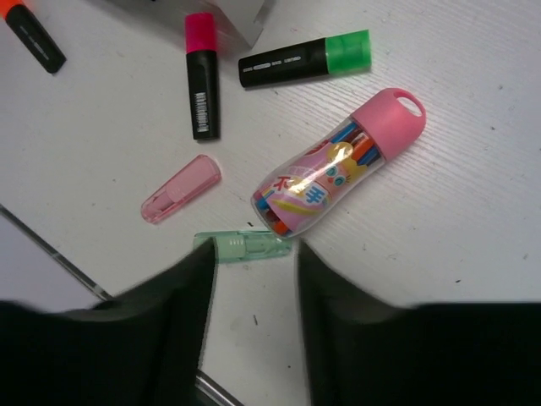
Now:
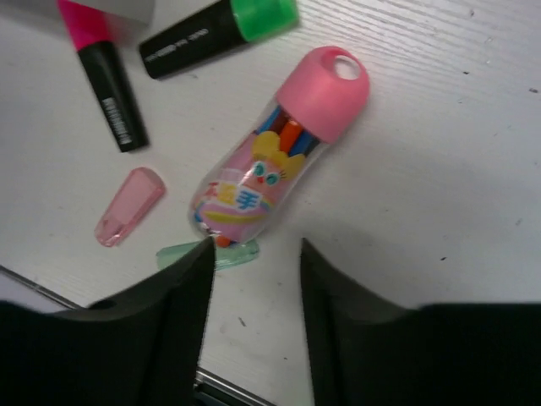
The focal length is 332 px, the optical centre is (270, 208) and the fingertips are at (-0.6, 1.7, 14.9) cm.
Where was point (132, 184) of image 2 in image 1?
[192, 168]
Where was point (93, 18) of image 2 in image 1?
[208, 32]
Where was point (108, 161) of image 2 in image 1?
[177, 145]
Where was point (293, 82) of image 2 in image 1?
[371, 107]
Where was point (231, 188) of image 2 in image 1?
[303, 182]
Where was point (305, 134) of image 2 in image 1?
[373, 149]
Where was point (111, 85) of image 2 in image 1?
[206, 83]
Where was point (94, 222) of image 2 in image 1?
[143, 197]
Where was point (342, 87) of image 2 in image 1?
[407, 116]
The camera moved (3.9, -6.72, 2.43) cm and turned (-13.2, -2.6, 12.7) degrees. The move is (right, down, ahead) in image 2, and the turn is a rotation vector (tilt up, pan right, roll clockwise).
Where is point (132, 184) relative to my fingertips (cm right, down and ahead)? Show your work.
Same point in image 1: (192, 168)
Lens distortion: small
Corrected for the turn = (192, 168) rotated by (13.2, 2.6, -12.7) degrees = (188, 106)
Parallax in y = 106 − 184 = -78 px
Pixels from centre = 106 − 208 = -102 px
Depth = (focal length × move down − pixels from centre × move ahead) / parallax = (332 × (-6.72) − (-102) × 2.43) / (-78) = (-2231.04 − (-247.86)) / (-78) = -1983.18 / (-78) = 25.4 cm
Right of the camera = (x − centre x) × depth / focal length = (132 − 270) × 25.4 / 332 = -10.6 cm
Down from the camera = (y − centre y) × depth / focal length = (184 − 208) × 25.4 / 332 = -1.8 cm
Offset = (right, down, depth) − fingertips = (-10.6, -1.8, 25.4) − (-0.6, 1.7, 14.9) = (-10.0, -3.5, 10.5) cm
If I closed now, would that point be between the fingertips? no
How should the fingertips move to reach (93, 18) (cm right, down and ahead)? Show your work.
Same point in image 1: (208, 32)
Lens distortion: small
Corrected for the turn = (208, 32) rotated by (13.2, 2.6, -12.7) degrees = (163, -58)
Parallax in y = -58 − 18 = -76 px
Pixels from centre = -58 − 208 = -266 px
Depth = (focal length × move down − pixels from centre × move ahead) / parallax = (332 × (-6.72) − (-266) × 2.43) / (-76) = (-2231.04 − (-646.38)) / (-76) = -1584.66 / (-76) = 20.9 cm
Right of the camera ≈ -11.4 cm
Down from the camera ≈ -12.2 cm
Offset = (right, down, depth) − fingertips = (-11.4, -12.2, 20.9) − (-0.6, 1.7, 14.9) = (-10.8, -13.9, 6.0) cm
If I closed now, would that point be between the fingertips? no
